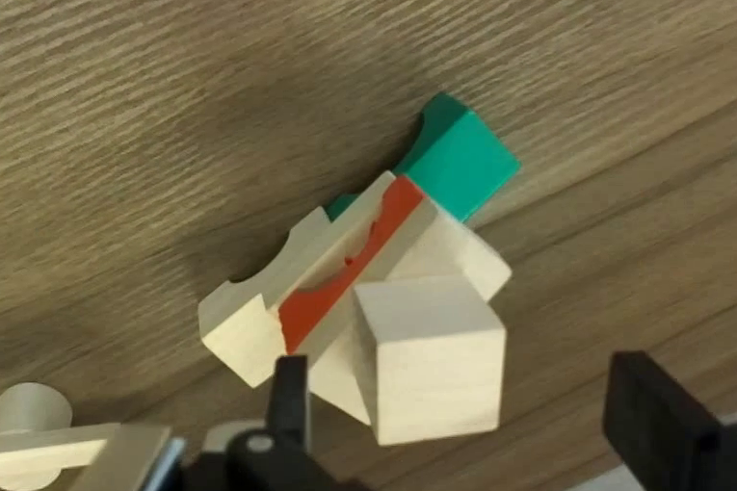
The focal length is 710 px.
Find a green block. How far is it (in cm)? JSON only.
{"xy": [467, 161], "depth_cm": 23.9}
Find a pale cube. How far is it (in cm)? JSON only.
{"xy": [440, 385], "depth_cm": 16.7}
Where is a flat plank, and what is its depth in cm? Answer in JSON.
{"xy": [9, 456], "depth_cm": 23.8}
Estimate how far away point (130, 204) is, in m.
0.254
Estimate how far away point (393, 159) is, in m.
0.266
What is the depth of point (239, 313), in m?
0.249
